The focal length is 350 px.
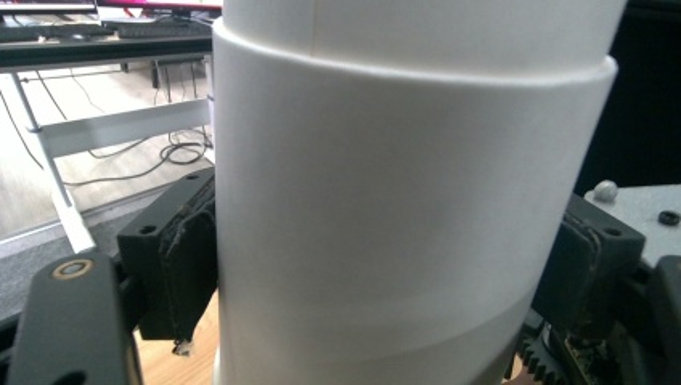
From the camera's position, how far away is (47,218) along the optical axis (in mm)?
1475

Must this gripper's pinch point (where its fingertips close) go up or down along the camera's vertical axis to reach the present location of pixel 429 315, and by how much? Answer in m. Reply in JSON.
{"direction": "down", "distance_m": 0.019}

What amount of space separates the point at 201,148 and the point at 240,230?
225.4 cm

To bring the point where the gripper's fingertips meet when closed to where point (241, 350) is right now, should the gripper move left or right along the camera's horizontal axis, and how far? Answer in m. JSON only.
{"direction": "left", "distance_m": 0.032}

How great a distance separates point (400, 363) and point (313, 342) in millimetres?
16

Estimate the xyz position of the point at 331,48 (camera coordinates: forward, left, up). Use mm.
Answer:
(44, 1, 18)

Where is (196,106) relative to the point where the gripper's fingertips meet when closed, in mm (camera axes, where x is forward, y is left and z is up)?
(1665, 744, 442)

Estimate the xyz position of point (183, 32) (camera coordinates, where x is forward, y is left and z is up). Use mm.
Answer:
(1308, 591, 604)

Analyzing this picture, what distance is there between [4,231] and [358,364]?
1.890m

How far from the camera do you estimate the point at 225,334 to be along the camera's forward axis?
83mm

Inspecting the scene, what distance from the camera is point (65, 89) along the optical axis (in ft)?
5.384

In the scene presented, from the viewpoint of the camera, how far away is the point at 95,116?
147.8cm

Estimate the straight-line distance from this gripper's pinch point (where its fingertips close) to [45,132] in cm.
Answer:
174.0

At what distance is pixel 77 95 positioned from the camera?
5.481ft

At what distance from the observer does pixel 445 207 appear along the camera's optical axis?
0.051 m

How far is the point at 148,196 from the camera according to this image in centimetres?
169.1

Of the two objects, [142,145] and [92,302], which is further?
[142,145]

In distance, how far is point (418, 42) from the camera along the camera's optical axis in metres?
0.042

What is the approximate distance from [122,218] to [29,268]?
1.206ft

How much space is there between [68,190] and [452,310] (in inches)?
81.94

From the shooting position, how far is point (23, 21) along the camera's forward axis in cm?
119.7

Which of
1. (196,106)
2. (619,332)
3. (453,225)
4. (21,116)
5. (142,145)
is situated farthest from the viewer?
(142,145)

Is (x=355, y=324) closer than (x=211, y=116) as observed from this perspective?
Yes

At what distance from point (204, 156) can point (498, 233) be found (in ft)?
7.089

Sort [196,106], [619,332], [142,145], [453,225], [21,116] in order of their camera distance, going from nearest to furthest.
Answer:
[453,225] < [619,332] < [21,116] < [196,106] < [142,145]

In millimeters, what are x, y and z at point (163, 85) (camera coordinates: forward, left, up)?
(2900, 1484, 895)

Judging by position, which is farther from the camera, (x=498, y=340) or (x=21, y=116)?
(x=21, y=116)
